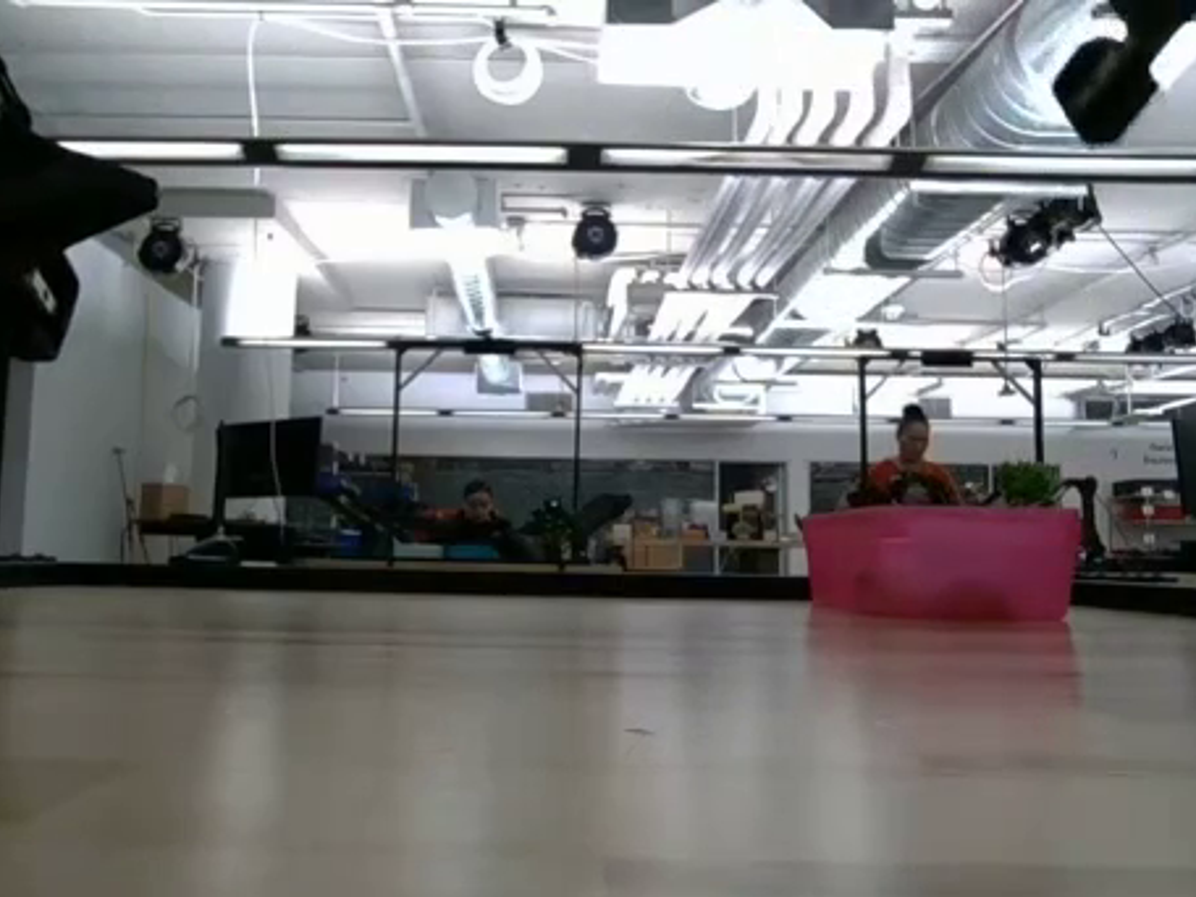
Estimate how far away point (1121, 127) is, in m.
0.440
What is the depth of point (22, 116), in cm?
44.3
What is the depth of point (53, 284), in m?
0.477
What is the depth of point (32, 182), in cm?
37.3
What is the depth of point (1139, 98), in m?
0.425
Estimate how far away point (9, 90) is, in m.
0.431
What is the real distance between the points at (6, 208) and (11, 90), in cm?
10.3
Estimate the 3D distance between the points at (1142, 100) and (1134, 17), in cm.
4.3
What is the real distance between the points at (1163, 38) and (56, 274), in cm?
57.9
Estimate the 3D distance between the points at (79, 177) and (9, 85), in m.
0.096
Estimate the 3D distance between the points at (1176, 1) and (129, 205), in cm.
48.2
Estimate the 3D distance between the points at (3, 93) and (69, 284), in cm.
9.9
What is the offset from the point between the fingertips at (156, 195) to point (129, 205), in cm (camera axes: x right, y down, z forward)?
-0.9, 0.7, -0.6
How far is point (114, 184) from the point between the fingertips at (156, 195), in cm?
1.8
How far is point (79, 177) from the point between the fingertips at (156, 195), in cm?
3.1
